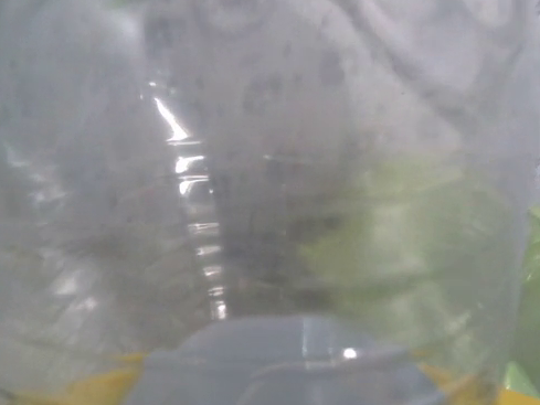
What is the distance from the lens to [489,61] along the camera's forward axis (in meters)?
0.276

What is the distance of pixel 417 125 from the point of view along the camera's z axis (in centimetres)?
26.2

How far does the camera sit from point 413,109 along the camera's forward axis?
0.260 m

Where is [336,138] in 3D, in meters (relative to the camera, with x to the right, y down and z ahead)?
(0.036, -0.035, 0.239)

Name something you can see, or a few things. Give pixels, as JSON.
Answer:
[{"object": "clear plastic bottle", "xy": [247, 236]}]

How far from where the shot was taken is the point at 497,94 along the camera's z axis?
0.286m

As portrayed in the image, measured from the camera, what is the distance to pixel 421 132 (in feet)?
0.865

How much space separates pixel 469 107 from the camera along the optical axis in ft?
0.906

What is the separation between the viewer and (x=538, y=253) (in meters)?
0.395

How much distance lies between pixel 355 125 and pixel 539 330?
0.298 meters

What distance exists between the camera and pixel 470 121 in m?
0.280

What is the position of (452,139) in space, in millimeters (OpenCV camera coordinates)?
(116, -40, 275)
